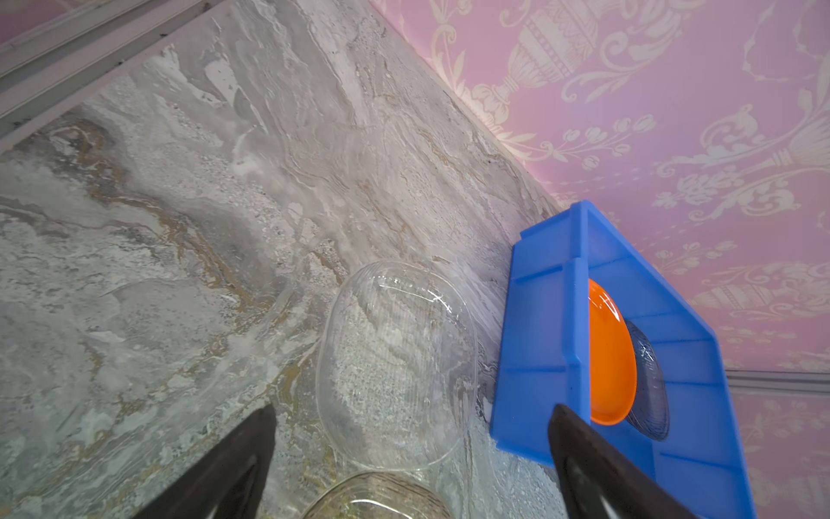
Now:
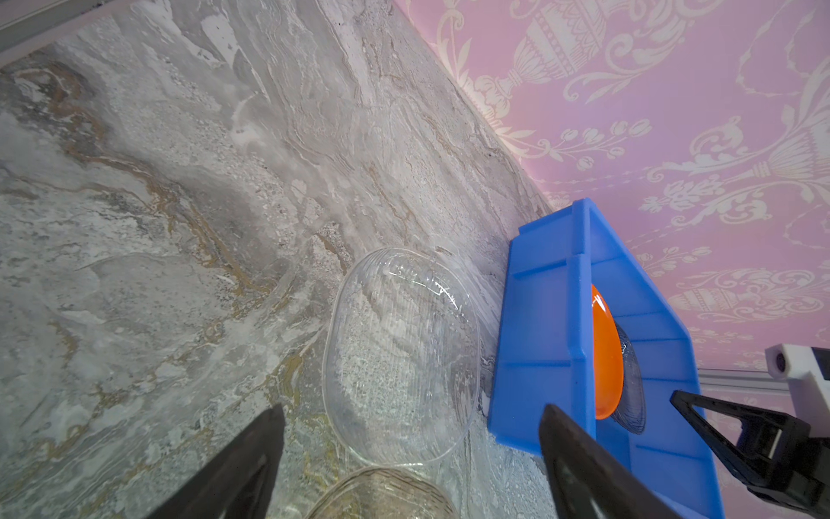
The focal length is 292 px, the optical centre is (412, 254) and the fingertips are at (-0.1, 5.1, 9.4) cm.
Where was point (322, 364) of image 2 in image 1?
[317, 373]
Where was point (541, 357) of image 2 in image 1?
[541, 362]
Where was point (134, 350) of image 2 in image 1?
[149, 364]
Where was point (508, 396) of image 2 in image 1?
[510, 401]
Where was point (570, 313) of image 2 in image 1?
[565, 318]
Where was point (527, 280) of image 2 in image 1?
[528, 284]
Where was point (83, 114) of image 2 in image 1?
[105, 162]
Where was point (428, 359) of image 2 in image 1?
[426, 366]
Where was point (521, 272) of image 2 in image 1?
[521, 277]
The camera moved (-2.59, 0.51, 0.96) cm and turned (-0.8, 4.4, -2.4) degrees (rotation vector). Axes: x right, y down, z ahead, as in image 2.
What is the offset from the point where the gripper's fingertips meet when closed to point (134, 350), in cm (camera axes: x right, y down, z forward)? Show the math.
In image 1: (149, 364)
Lens distortion: small
With the camera's turn undone = (149, 364) rotated by (0.8, -4.4, 2.4) degrees = (102, 355)
Disparity in x = 102 − 134 = -32 px
Pixels from centre = 102 − 412 = -310 px
Depth = (focal length × move right − pixels from centre × move ahead) ÷ disparity = (292 × (-2.59) − (-310) × 0.96) ÷ (-32) = (-756.28 − (-297.6)) ÷ (-32) = -458.68 ÷ (-32) = 14.3 cm
Right of the camera ≈ -13.7 cm
Down from the camera ≈ 4.4 cm
From the fingertips = (right, down, depth) − fingertips = (-13.7, 4.4, 14.3) − (-0.1, 5.1, 9.4) = (-13.6, -0.7, 4.9) cm
Would the fingertips close on that exact spot? no
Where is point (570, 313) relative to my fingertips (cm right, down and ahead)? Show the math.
In image 1: (565, 318)
Lens distortion: small
With the camera's turn undone = (565, 318) rotated by (0.8, -4.4, 2.4) degrees = (534, 317)
Disparity in x = 534 − 570 = -36 px
Pixels from centre = 534 − 412 = 122 px
Depth = (focal length × move right − pixels from centre × move ahead) ÷ disparity = (292 × (-2.59) − 122 × 0.96) ÷ (-36) = (-756.28 − 117.12) ÷ (-36) = -873.4 ÷ (-36) = 24.3 cm
Right of the camera ≈ 13.3 cm
Down from the camera ≈ 4.6 cm
From the fingertips = (right, down, depth) − fingertips = (13.3, 4.6, 24.3) − (-0.1, 5.1, 9.4) = (13.4, -0.5, 14.9) cm
Would the fingertips close on that exact spot? no
